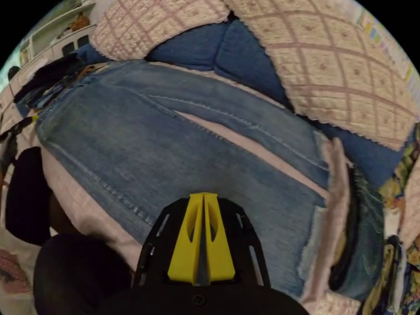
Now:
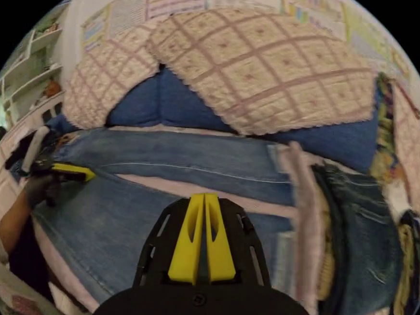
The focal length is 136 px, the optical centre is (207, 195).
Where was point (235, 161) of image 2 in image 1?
[290, 134]
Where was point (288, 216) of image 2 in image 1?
[323, 196]
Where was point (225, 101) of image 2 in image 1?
[295, 77]
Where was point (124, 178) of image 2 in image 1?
[184, 116]
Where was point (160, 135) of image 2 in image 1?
[215, 83]
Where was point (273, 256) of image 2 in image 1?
[310, 223]
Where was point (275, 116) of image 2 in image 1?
[331, 110]
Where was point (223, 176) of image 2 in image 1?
[281, 144]
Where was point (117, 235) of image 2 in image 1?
[183, 174]
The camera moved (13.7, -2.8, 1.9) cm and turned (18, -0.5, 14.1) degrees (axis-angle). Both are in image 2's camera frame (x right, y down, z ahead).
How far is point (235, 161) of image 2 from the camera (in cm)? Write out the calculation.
Match in image 1: (290, 134)
Lens distortion: too large to triangulate
Depth ≈ 37.1 cm
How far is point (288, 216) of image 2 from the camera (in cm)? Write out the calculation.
Match in image 1: (323, 196)
Lens distortion: too large to triangulate
Depth ≈ 25.4 cm
